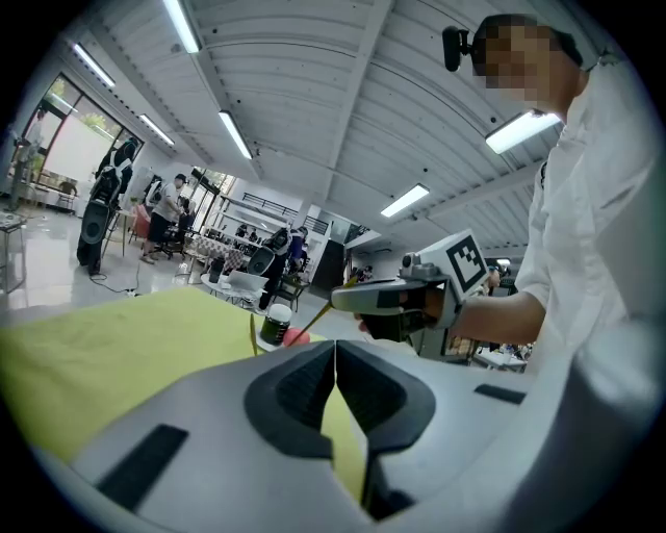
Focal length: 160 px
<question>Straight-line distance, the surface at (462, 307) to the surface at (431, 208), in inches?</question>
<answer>111.1 inches</answer>
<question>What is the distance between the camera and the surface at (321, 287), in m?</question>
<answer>4.157 metres</answer>
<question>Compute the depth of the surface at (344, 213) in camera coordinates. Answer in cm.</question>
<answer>361.2 centimetres</answer>
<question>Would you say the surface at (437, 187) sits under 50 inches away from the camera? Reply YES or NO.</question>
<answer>NO</answer>
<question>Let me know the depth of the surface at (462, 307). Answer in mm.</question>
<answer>141 millimetres</answer>
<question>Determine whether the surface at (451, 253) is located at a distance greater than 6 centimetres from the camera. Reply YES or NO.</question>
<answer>YES</answer>
